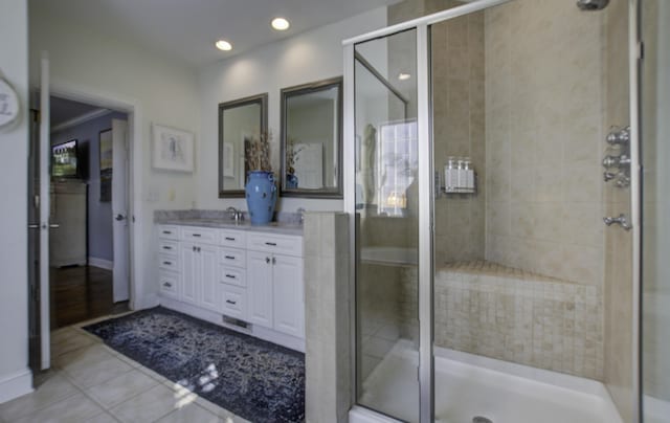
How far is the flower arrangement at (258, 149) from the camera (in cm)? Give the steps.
Endpoints: (261, 132), (263, 170)
Real size ≈ 38.3 cm
Apparent size = √((263 - 261)² + (170 - 132)²) = 38 px
Focal length ≈ 300 px
Distance = focal length × real size / apparent size = 300 × 38.3 / 38 = 302.4 cm
